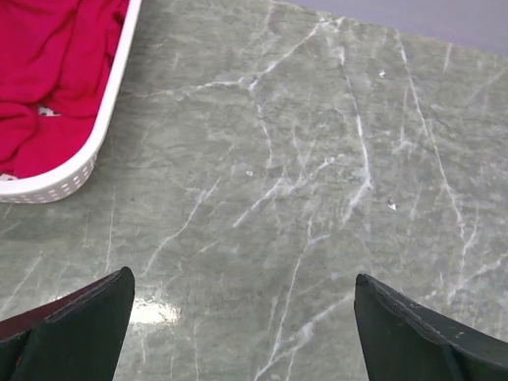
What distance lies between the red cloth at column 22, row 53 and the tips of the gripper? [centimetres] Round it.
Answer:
~38 cm
